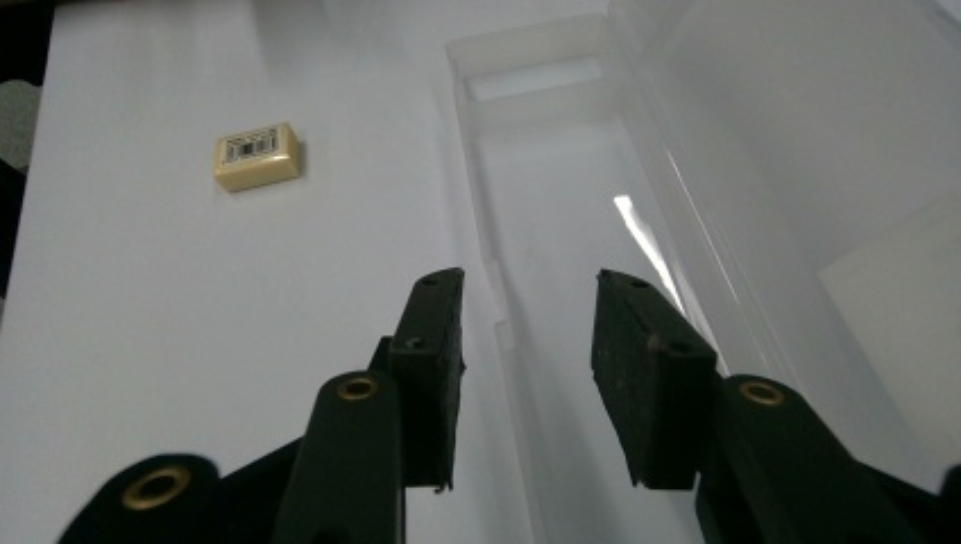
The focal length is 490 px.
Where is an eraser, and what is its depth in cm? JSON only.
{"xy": [259, 153], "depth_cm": 20.6}
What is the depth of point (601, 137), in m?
0.21
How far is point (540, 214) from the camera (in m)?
0.19
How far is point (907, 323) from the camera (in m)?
0.10
